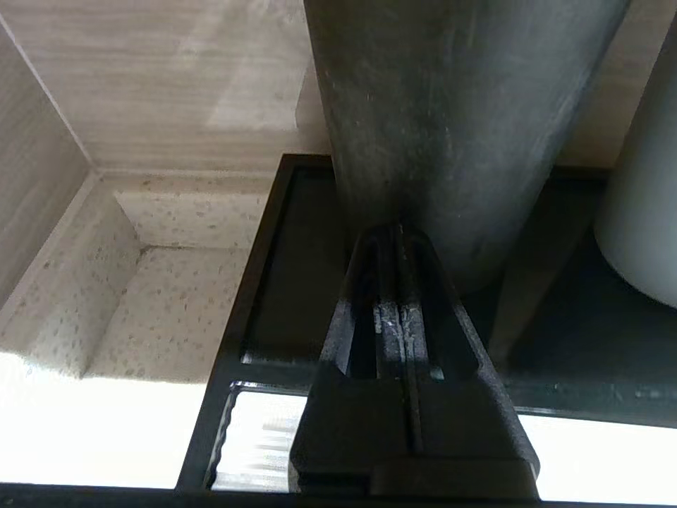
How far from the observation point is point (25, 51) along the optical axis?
20.6 cm

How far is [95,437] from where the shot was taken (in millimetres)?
211

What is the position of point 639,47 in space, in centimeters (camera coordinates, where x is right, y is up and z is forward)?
(11.3, 7.7, 16.6)

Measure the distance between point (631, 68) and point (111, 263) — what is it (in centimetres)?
25.9

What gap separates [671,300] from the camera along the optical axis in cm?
14.8

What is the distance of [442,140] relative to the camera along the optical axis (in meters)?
0.106

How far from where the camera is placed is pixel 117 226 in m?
0.253

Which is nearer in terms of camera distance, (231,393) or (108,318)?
(231,393)

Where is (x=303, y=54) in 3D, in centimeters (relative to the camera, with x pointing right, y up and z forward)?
(-1.4, 8.4, 19.5)

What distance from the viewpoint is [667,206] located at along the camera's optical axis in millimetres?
136

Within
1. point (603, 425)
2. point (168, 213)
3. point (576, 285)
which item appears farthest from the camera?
point (168, 213)

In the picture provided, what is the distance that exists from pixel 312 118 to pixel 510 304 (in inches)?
4.88

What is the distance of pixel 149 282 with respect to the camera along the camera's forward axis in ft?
0.866

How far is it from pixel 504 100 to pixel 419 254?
0.040 meters

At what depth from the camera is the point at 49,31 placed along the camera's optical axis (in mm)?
198

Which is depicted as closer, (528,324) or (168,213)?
(528,324)

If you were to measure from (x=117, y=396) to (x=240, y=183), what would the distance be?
0.122 metres
